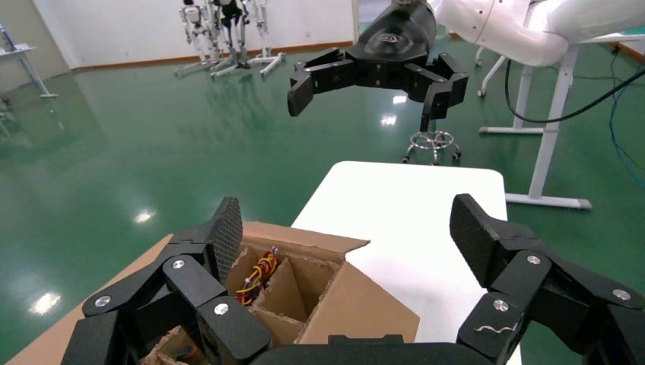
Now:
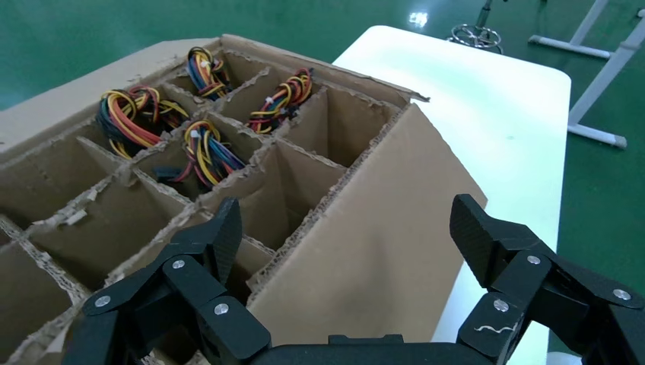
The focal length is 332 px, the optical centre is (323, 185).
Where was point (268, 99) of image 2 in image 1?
[247, 280]
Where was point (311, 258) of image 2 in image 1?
out of view
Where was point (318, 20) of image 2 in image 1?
[296, 150]
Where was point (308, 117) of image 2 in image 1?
[277, 284]
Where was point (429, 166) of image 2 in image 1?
[364, 306]
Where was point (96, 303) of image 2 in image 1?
on the gripper
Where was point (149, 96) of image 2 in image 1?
hidden
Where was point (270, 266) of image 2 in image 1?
out of view
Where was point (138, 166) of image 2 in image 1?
[160, 350]
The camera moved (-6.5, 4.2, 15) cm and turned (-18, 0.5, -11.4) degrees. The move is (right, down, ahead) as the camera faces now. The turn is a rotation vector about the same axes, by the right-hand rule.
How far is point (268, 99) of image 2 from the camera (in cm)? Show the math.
Match in image 1: (247, 280)
Lens distortion: small
Without the rotation = (247, 280) rotated by (18, -0.5, 11.4) degrees = (240, 157)
Shift in y = 157 − 99 = 58 px
Pixels from centre = 157 − 185 = -28 px
Depth = (focal length × move down − pixels from centre × move ahead) ÷ shift = (332 × 4.2 − (-28) × 15) ÷ 58 = (1394.4 − (-420)) ÷ 58 = 1814.4 ÷ 58 = 31.3 cm
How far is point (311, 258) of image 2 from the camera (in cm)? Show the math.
Match in image 1: out of view, so can't triangulate
Depth by eye ≈ 21.4 cm
